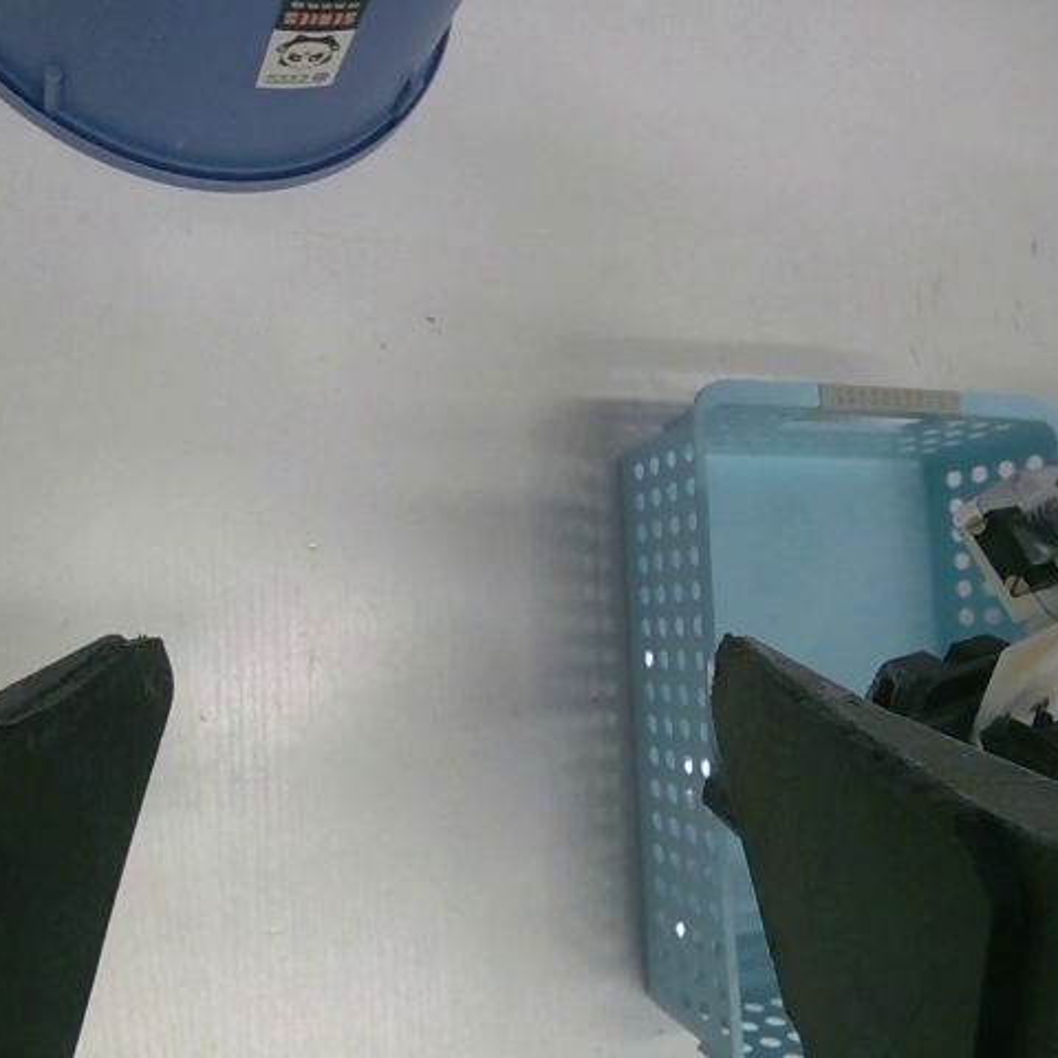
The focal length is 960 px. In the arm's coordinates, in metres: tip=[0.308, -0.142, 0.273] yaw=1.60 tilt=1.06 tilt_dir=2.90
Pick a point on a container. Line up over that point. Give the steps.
Container: pixel (818, 508)
Where the gripper would land: (164, 656)
Error right in the picture ≈ 0.344 m
Error up in the picture ≈ 0.083 m
Picture right, in the arm's axes = (cos(yaw), sin(yaw)) = (cos(1.60), sin(1.60)) = (-0.029, 1.000)
Picture up, in the arm's axes = (-sin(yaw), cos(yaw)) = (-1.000, -0.029)
Move = error right × picture right + error up × picture up = 0.344 × (-0.029, 1.000) + 0.083 × (-1.000, -0.029) = (-0.093, 0.342) m
New position = tip + move = (0.308, -0.142) + (-0.093, 0.342) = (0.215, 0.200) m
Distance to move = √((-0.093)² + 0.342²) = 0.354 m
Already lined up (within 0.02 m)? 0.354 ≥ 0.02, so no
